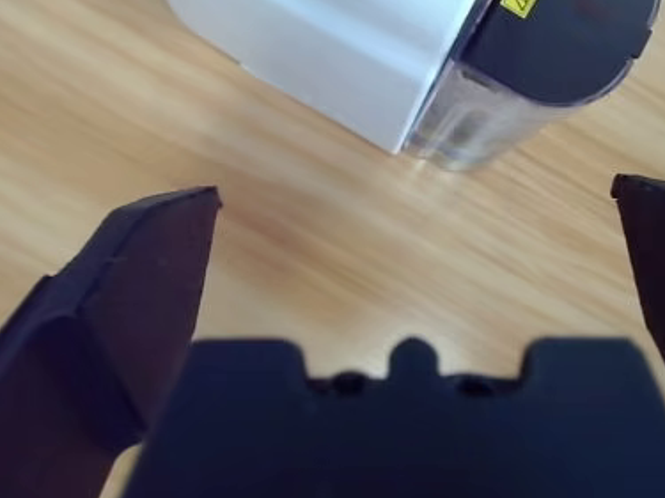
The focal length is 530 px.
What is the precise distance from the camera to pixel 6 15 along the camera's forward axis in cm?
37.8

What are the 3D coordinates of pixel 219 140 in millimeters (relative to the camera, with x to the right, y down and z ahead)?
(-77, -75, 374)

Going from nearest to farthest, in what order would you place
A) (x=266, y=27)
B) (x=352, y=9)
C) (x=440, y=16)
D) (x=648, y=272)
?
(x=648, y=272), (x=440, y=16), (x=352, y=9), (x=266, y=27)

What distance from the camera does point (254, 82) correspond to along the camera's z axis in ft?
1.24

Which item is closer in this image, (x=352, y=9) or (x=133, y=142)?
(x=352, y=9)

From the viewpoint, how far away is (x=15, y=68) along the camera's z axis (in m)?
0.38

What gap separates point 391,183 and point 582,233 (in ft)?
0.49

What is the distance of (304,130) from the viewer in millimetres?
375

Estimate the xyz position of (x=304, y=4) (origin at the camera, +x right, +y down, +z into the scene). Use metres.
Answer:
(-0.013, -0.109, 0.232)

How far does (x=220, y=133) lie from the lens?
37.5 cm

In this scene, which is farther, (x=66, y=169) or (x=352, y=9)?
(x=66, y=169)

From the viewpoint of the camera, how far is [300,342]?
36.7 centimetres

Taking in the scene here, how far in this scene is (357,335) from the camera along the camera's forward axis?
1.205 ft

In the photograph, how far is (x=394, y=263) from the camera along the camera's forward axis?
37.0 cm

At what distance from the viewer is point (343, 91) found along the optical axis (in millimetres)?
305

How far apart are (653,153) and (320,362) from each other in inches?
11.67

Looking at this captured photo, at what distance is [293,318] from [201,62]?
0.619 feet

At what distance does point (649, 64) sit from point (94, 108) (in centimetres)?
41.1

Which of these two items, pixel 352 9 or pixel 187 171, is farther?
pixel 187 171

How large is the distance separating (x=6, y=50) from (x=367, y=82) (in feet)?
0.86

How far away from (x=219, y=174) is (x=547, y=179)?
0.775 ft

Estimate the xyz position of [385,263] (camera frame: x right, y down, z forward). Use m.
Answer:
(0.037, 0.010, 0.370)

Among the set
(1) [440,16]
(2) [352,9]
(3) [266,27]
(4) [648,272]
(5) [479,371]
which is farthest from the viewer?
(5) [479,371]
